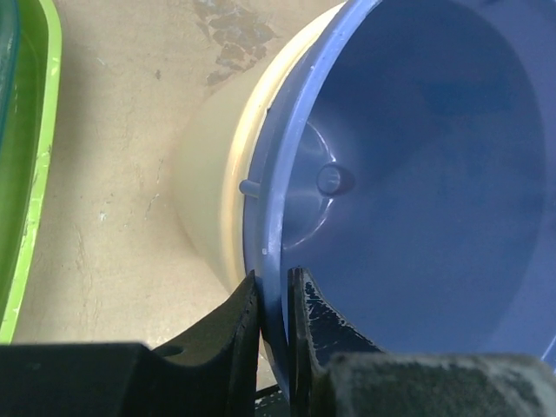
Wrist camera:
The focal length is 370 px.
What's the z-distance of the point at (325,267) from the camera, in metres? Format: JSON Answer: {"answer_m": 0.274}
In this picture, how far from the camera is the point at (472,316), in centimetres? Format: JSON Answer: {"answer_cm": 24.0}
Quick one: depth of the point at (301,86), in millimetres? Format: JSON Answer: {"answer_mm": 117}
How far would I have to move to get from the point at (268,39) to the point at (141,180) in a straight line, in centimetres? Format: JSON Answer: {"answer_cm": 23.3}
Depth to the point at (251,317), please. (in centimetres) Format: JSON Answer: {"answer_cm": 10.2}
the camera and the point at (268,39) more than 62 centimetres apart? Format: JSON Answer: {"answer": false}
